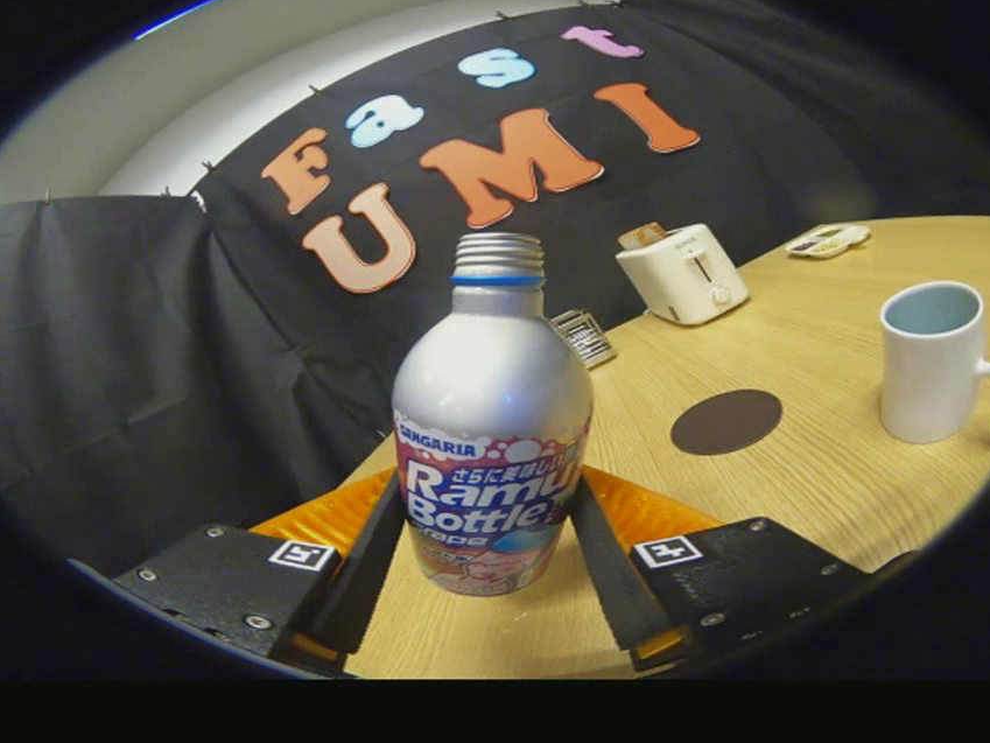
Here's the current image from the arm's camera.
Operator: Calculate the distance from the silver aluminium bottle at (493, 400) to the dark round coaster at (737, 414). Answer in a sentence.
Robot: The straight-line distance between the silver aluminium bottle at (493, 400) and the dark round coaster at (737, 414) is 32.1 centimetres.
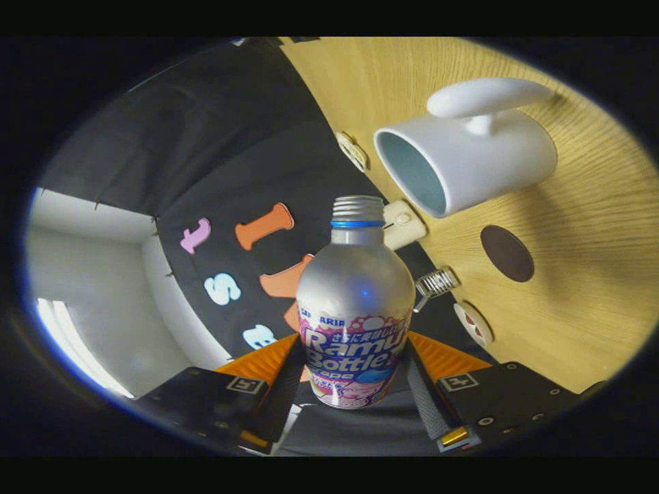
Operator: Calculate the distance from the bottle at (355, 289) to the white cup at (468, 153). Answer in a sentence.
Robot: The straight-line distance between the bottle at (355, 289) and the white cup at (468, 153) is 10.5 centimetres.
